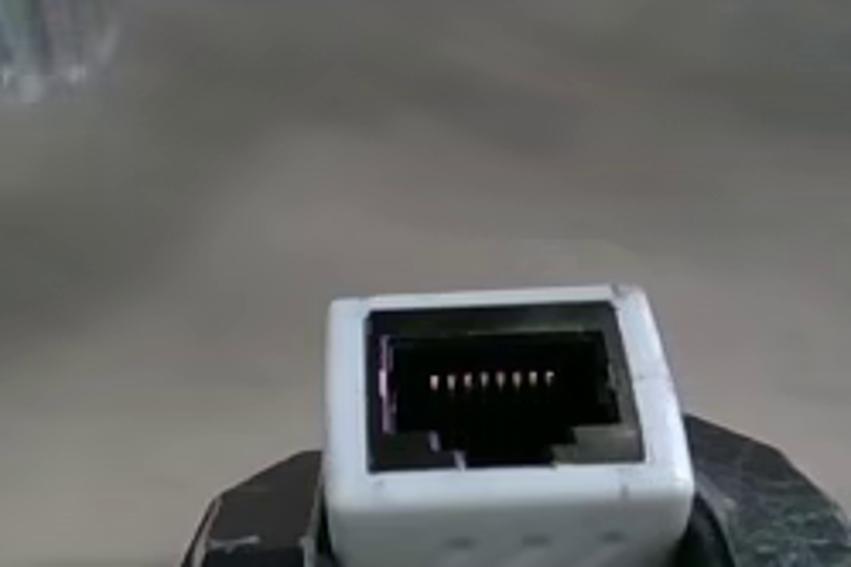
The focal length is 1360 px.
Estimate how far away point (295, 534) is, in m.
0.078
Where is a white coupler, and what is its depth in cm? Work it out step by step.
Location: (500, 527)
Edges: (340, 558), (674, 543)
Size in the image = sqrt((674 - 340)**2 + (558 - 543)**2) = 334 px
True size ~ 1.9 cm
Depth = focal length * true size / size in the image = 1360 * 1.9 / 334 = 7.7 cm
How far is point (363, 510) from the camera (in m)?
0.076
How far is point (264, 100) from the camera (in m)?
0.158
